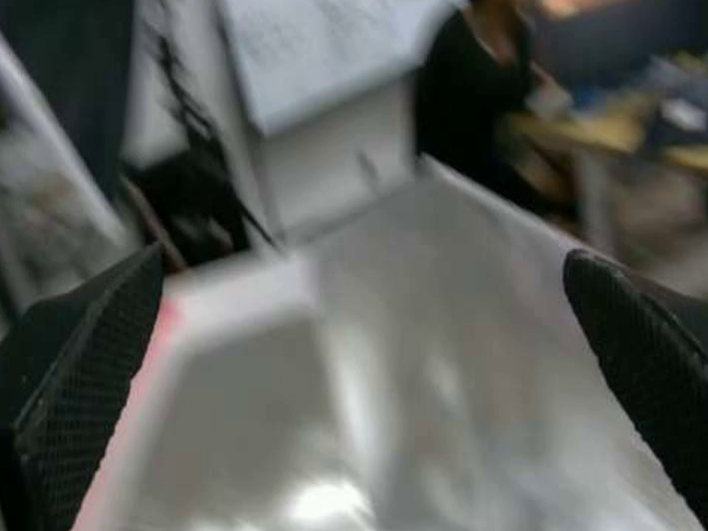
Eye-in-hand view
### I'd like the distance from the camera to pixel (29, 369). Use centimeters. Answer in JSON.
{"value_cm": 7.3}

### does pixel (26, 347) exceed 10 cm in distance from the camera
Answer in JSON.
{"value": false}

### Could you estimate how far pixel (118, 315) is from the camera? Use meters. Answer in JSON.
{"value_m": 0.092}

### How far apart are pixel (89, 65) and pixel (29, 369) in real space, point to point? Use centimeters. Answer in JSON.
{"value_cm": 115.1}

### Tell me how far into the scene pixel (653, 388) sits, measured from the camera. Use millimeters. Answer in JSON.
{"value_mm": 95}

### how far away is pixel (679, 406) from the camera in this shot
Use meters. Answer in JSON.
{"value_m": 0.089}

